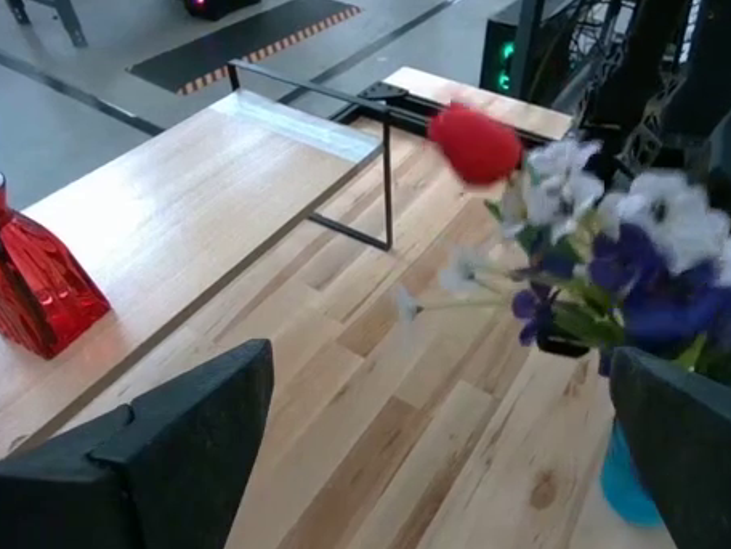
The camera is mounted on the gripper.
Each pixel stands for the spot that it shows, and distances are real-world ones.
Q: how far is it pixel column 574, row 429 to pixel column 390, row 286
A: 23.9 cm
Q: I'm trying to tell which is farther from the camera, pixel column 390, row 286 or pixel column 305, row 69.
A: pixel column 305, row 69
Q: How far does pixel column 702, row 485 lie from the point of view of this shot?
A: 7.7 cm
